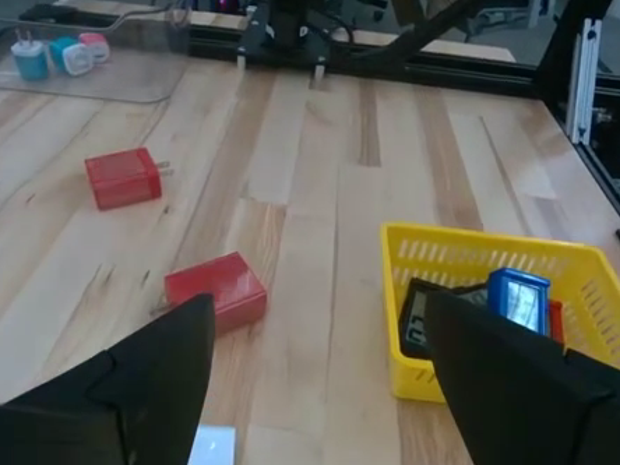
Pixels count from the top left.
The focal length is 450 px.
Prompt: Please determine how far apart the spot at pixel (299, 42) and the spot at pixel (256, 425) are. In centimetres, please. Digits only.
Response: 51.8

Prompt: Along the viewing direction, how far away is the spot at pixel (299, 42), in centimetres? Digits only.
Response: 62.1

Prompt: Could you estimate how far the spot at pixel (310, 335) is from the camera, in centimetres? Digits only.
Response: 31.3

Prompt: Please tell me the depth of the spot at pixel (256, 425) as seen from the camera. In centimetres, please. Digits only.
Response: 26.3

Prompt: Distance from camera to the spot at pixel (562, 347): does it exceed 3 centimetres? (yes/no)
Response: yes

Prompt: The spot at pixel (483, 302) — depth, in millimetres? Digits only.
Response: 303

